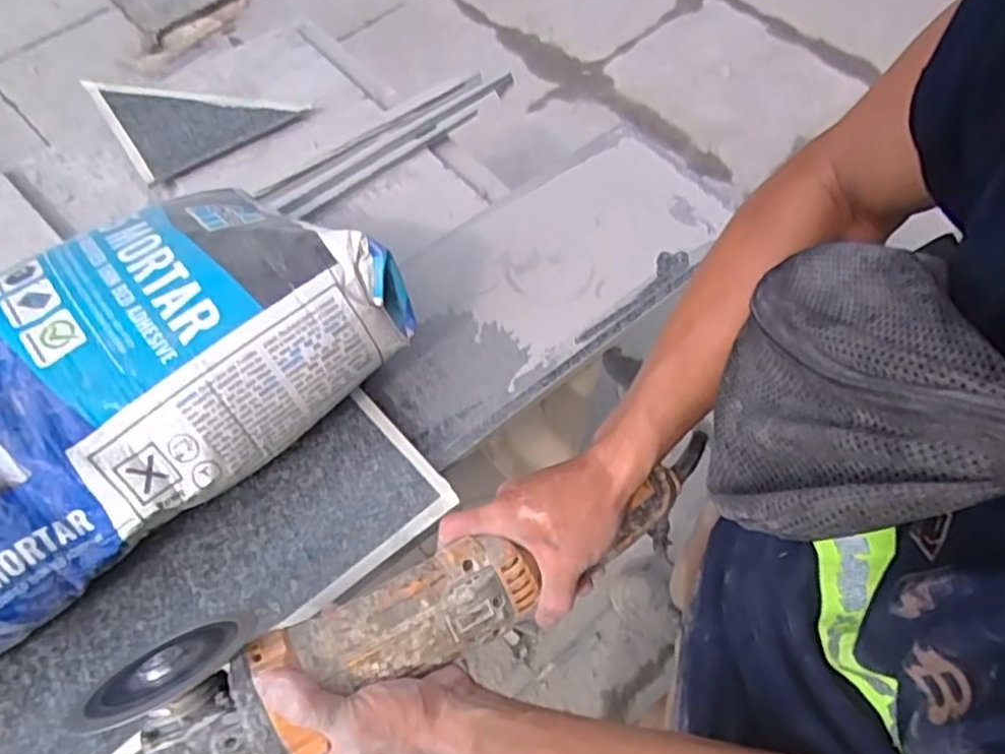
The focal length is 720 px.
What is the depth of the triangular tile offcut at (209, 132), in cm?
86.0
